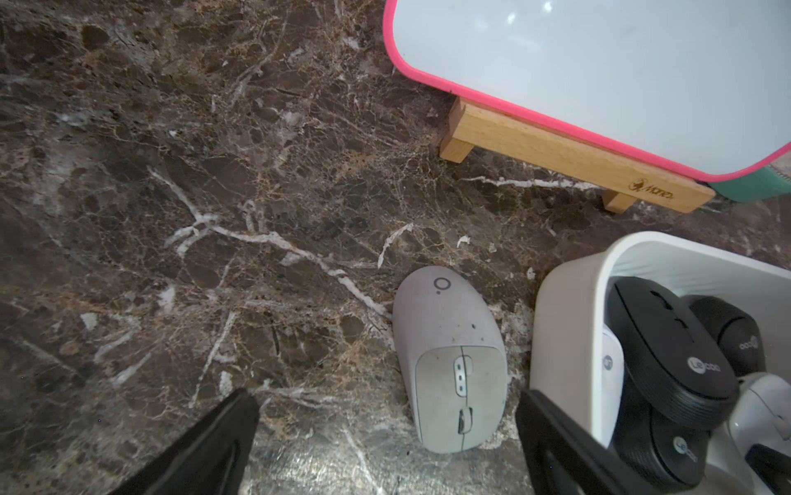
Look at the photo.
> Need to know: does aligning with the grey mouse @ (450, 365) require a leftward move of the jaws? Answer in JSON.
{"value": false}
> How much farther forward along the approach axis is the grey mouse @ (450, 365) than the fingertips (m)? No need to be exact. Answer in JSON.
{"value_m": 0.05}
